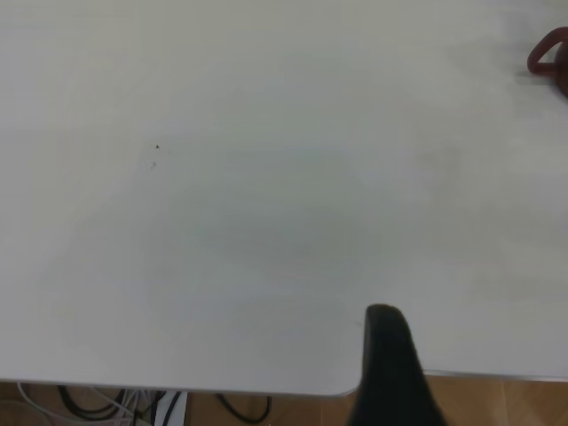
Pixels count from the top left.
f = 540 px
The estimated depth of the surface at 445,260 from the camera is 0.492 metres.
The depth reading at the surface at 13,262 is 0.491 metres.
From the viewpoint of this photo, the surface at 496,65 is 0.585 metres away.
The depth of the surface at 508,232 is 0.504 metres.
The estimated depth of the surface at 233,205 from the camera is 0.514 metres.
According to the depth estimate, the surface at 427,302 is 0.476 metres from the camera.
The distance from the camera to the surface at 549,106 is 0.563 metres.
